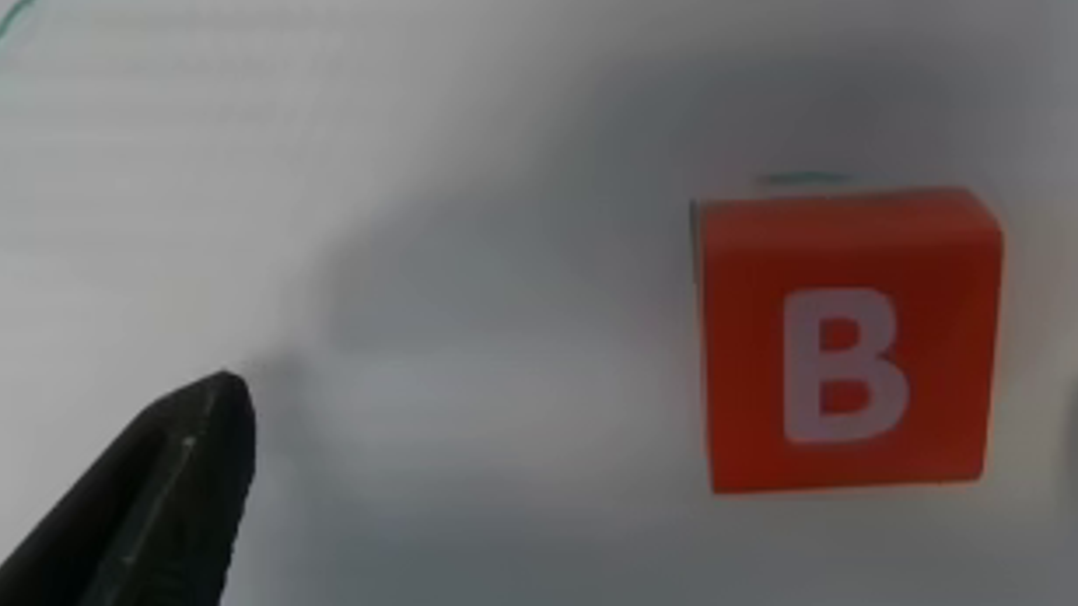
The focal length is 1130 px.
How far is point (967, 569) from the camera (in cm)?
14.8
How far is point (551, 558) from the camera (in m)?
0.150
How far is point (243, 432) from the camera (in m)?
0.130
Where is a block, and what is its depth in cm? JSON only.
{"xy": [848, 281], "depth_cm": 11.2}
